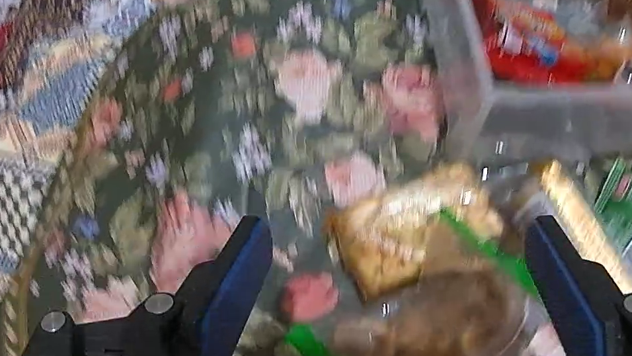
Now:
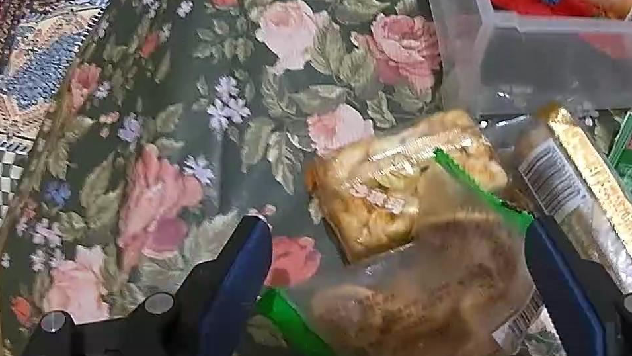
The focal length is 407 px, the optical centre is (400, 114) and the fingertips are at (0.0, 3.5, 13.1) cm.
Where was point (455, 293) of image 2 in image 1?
[456, 328]
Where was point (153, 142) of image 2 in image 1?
[182, 187]
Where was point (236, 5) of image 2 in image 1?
[255, 56]
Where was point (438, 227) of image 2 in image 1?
[442, 275]
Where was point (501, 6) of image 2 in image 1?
[500, 75]
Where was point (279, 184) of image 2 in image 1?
[301, 229]
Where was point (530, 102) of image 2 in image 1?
[526, 151]
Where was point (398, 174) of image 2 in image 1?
[407, 226]
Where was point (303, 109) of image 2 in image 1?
[320, 156]
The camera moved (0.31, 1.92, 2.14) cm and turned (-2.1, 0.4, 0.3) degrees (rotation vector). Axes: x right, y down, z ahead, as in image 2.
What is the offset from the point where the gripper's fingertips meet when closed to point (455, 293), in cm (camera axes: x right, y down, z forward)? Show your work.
Match in image 1: (456, 328)
Lens distortion: too large to triangulate
Depth by eye ≈ 12.1 cm
Right of the camera ≈ 1.8 cm
Down from the camera ≈ 5.8 cm
Offset = (right, down, depth) − fingertips = (1.8, 5.8, 12.1) − (0.0, 3.5, 13.1) = (1.8, 2.3, -1.0) cm
Between the fingers? no
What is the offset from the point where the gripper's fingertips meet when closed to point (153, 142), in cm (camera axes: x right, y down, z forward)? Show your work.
Match in image 1: (182, 187)
Lens distortion: too large to triangulate
Depth by eye ≈ 17.2 cm
Right of the camera ≈ -12.1 cm
Down from the camera ≈ 1.4 cm
Offset = (right, down, depth) − fingertips = (-12.1, 1.4, 17.2) − (0.0, 3.5, 13.1) = (-12.1, -2.1, 4.1) cm
Between the fingers? no
